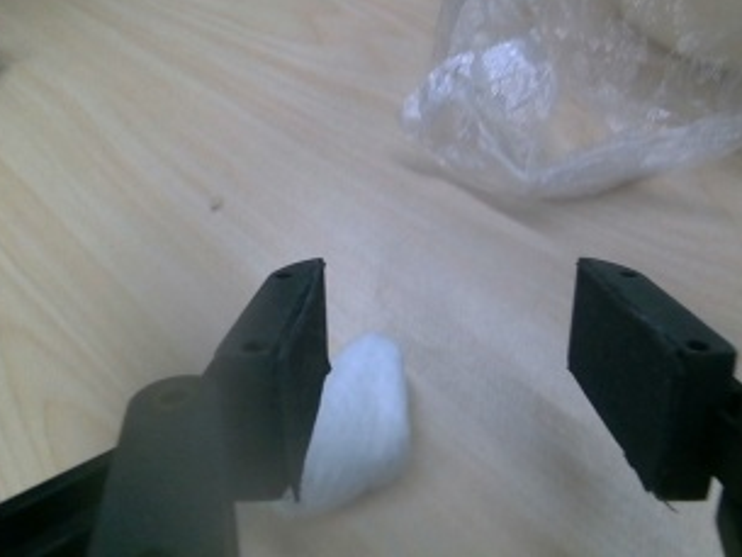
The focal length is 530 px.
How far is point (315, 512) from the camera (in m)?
0.131
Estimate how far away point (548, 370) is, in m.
0.141
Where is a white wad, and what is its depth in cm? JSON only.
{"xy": [358, 422], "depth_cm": 12.5}
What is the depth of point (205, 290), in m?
0.173
